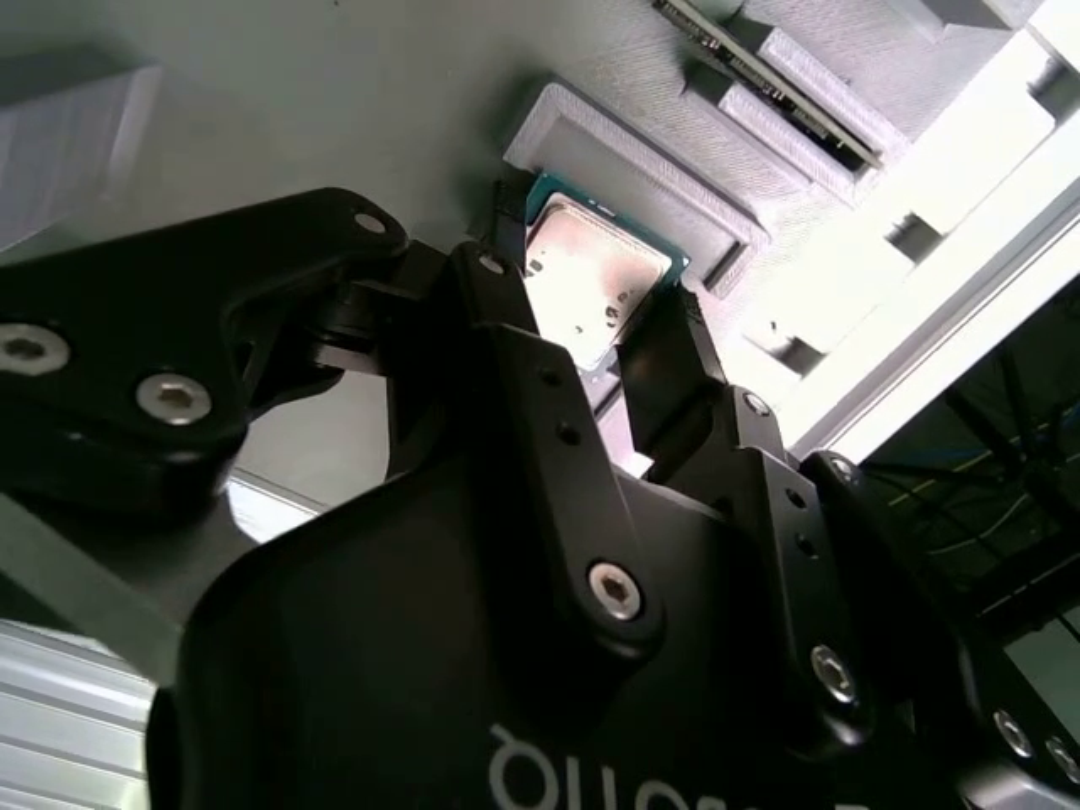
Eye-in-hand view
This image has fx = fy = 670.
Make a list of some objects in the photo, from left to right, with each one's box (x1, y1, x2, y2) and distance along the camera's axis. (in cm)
gray metal block: [0, 47, 160, 250]; 11.9 cm
gray plastic slot holder: [505, 81, 770, 297]; 13.3 cm

